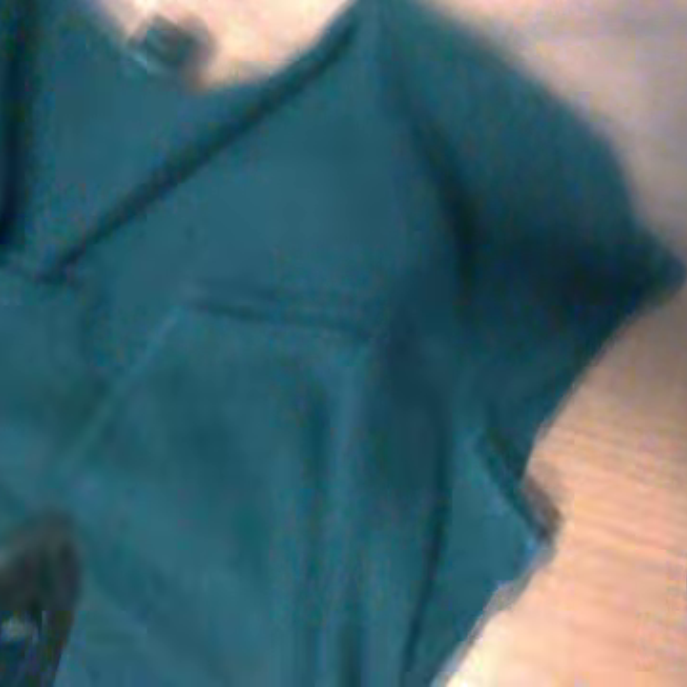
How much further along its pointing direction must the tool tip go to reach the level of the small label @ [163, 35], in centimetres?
20.9
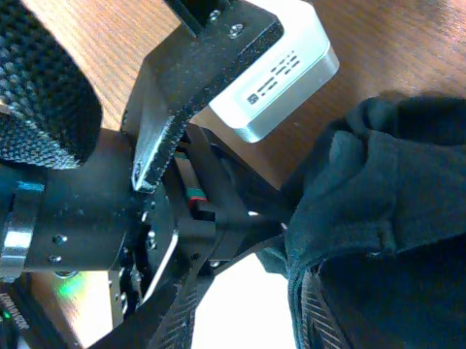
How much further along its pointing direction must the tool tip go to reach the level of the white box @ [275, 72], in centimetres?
2.8
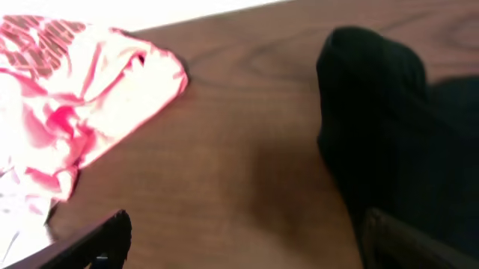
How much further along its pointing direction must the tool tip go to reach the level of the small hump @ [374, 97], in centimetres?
14.5
